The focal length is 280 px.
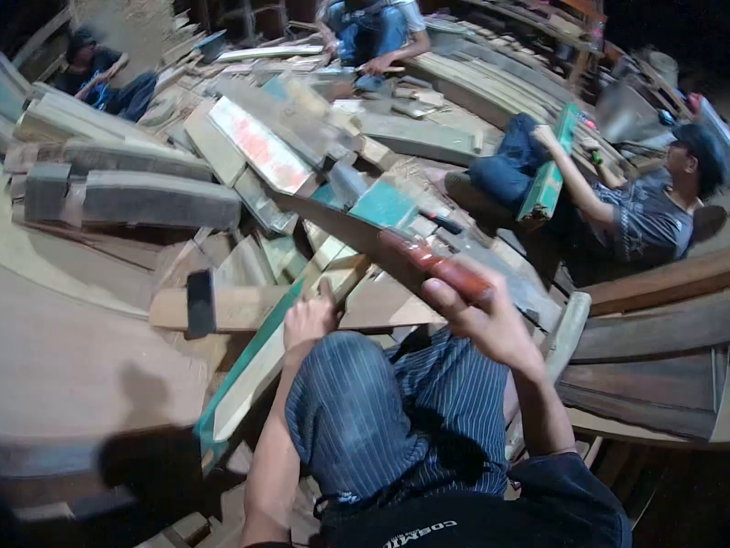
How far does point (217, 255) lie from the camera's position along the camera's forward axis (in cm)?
79.2

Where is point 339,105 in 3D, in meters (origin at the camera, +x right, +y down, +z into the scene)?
(-0.110, -0.711, 1.028)

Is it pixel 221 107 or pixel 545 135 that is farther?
pixel 221 107

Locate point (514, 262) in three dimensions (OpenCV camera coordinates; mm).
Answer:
(481, -36, 817)

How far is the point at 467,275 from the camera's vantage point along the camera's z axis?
25.0 centimetres

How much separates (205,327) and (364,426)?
574mm

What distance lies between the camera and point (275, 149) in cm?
67.9

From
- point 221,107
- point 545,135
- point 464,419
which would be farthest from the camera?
point 221,107

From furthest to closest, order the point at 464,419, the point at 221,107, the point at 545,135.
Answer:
the point at 221,107, the point at 545,135, the point at 464,419

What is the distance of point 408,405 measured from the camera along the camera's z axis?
557 millimetres

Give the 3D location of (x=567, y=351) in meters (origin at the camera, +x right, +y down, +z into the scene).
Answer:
(0.503, 0.195, 0.546)

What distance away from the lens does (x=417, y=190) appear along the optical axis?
2.971 feet

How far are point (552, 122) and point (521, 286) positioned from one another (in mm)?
907

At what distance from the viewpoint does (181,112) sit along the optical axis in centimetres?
106.8

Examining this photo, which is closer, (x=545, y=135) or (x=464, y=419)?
(x=464, y=419)

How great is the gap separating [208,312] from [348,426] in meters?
0.549

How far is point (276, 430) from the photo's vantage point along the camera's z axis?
32.4cm

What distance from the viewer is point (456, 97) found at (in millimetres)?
1149

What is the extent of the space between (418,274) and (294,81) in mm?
1133

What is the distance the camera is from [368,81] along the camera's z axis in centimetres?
109.8

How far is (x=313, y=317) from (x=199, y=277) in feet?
1.473

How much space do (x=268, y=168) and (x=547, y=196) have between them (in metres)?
0.758
